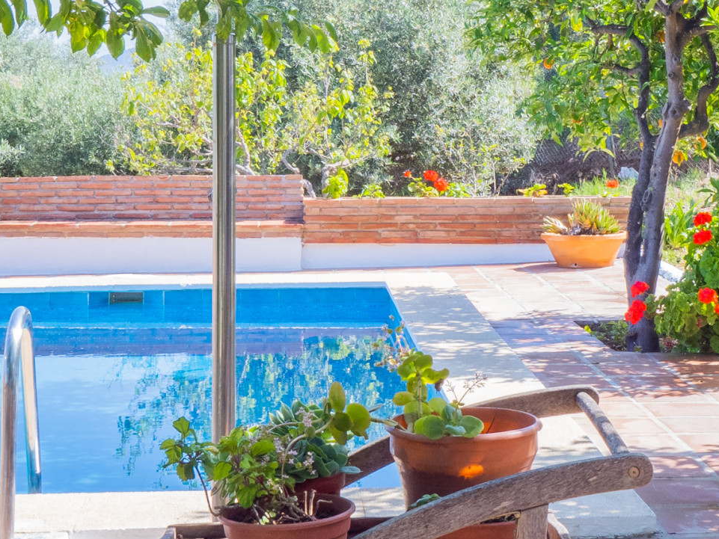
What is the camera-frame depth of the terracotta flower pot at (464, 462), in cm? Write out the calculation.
Edge pixels: (394, 458), (540, 423)
Physical size across the view ≈ 22.2 cm
Apparent size = sqrt((540 - 394)^2 + (458 - 423)^2) = 150 px
Focal length ≈ 1260 px
Depth = focal length * physical size / apparent size = 1260 * 22.2 / 150 = 186.5 cm
